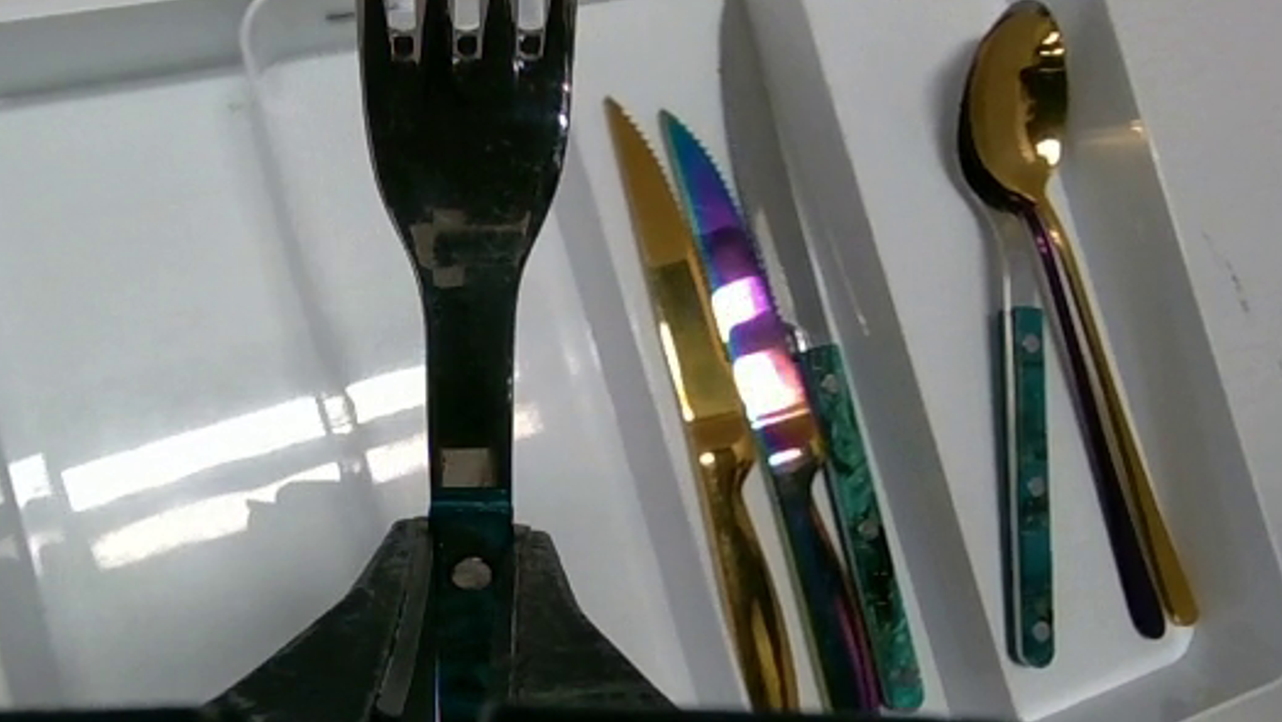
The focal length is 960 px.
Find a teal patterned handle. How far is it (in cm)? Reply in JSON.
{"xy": [1028, 524], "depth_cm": 30.4}
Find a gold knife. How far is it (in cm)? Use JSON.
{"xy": [681, 297], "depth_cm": 29.0}
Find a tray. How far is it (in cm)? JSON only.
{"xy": [157, 275], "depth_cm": 26.3}
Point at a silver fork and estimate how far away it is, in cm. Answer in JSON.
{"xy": [468, 104], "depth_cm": 11.6}
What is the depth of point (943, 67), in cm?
32.2
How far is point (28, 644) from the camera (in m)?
0.251
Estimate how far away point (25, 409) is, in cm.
25.4
